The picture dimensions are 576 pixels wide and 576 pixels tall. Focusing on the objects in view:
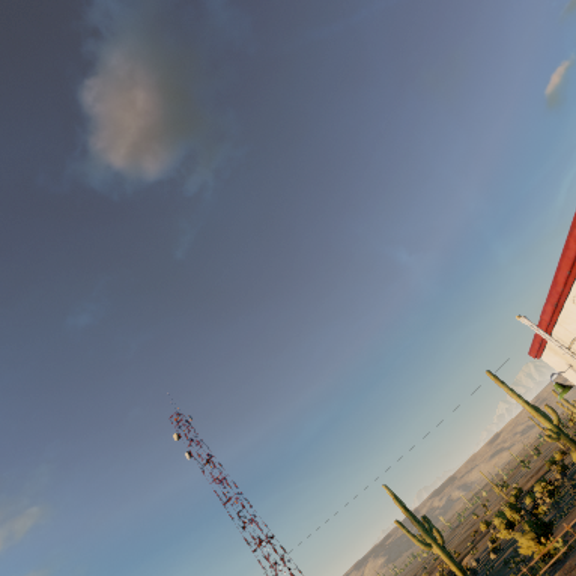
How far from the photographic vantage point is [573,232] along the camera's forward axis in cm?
575

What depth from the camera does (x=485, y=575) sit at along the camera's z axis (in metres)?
38.3

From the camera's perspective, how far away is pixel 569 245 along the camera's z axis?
239 inches

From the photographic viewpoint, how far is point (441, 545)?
131 feet

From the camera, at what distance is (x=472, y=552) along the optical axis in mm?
72427

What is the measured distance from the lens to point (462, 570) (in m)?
38.8

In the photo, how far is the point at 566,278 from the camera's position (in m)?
6.85

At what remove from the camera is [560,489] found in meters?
48.3
